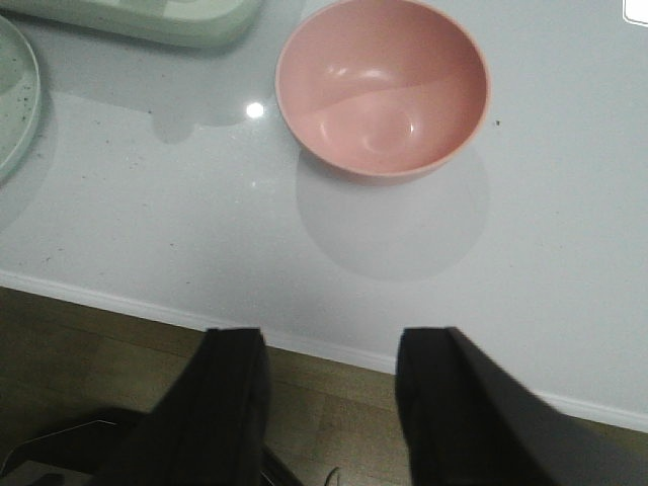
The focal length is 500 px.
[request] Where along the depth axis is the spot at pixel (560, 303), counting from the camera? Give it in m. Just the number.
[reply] 0.327
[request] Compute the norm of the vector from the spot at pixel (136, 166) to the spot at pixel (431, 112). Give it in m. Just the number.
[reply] 0.211
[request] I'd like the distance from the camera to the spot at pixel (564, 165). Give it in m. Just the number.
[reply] 0.360
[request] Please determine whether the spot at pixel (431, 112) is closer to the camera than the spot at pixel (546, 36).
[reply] yes
